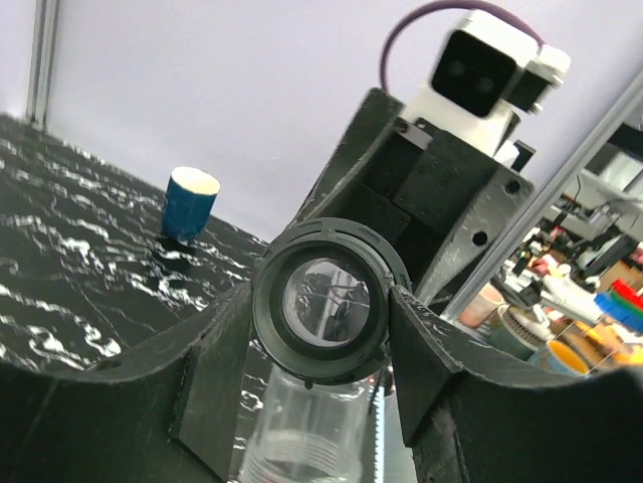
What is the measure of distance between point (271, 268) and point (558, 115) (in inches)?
30.49

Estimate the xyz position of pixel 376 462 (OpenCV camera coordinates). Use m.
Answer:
(0.069, 0.281, 0.504)

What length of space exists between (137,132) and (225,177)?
0.691ft

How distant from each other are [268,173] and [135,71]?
33.2 cm

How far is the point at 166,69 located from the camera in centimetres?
77.0

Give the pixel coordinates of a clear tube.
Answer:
(306,438)

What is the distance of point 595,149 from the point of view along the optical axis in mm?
721

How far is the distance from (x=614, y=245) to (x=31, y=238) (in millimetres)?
1615

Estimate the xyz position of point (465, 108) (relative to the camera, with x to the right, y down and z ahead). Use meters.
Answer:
(0.082, -0.079, 0.225)

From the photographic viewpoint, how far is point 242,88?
76.4 cm

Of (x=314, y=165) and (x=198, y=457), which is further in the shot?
(x=314, y=165)

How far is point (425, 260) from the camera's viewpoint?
0.238 meters

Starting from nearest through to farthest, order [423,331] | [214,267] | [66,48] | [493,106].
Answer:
[423,331] → [493,106] → [214,267] → [66,48]

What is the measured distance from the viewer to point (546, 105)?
0.714 m

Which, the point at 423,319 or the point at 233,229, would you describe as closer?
the point at 423,319

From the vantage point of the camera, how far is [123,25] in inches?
29.38

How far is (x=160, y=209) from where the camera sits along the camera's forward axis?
2.460ft

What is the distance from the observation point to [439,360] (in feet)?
0.274
